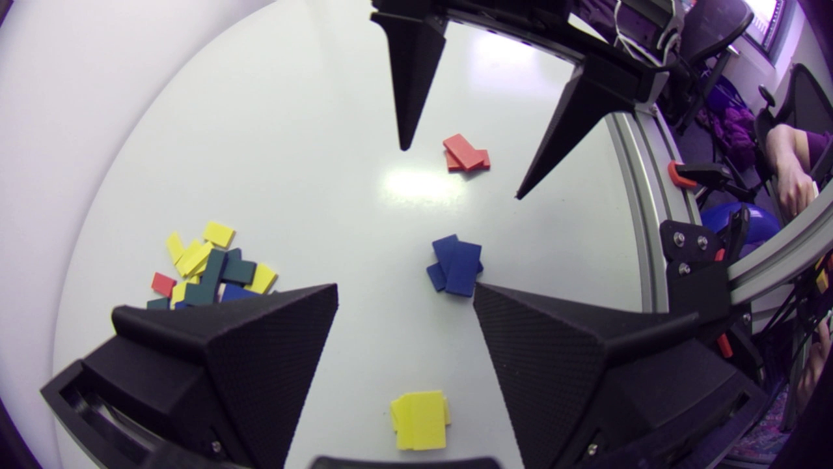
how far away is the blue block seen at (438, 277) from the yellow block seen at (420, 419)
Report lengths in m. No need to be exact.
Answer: 0.11 m.
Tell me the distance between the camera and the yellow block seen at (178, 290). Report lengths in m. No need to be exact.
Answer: 0.23 m.
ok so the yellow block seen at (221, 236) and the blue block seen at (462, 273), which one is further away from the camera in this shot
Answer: The yellow block.
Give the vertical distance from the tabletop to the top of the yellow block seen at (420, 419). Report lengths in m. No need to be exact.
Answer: 0.03 m.
